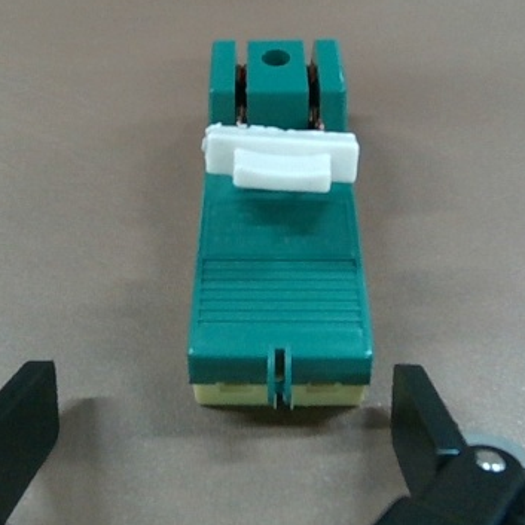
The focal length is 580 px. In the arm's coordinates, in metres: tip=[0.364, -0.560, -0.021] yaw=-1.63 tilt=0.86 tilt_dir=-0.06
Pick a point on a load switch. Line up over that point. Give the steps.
Load switch: at (278, 262)
Going straight down, the gripper lands at: (224, 396)
Offset right in the picture ≈ 0.016 m
Offset up in the picture ≈ 0.017 m
Picture right, in the arm's axes = (cos(yaw), sin(yaw)) = (cos(-1.63), sin(-1.63)) = (-0.059, -0.998)
Picture up, in the arm's axes = (-sin(yaw), cos(yaw)) = (0.998, -0.059)
Move = offset right × picture right + offset up × picture up = 0.016 × (-0.059, -0.998) + 0.017 × (0.998, -0.059) = (0.016, -0.017) m
Target = tip + move = (0.364, -0.560) + (0.016, -0.017) = (0.380, -0.577) m
Length of the move = √(0.016² + (-0.017)²) = 0.023 m
Lined up before moving (within 0.02 m)? 0.023 ≥ 0.02, so no
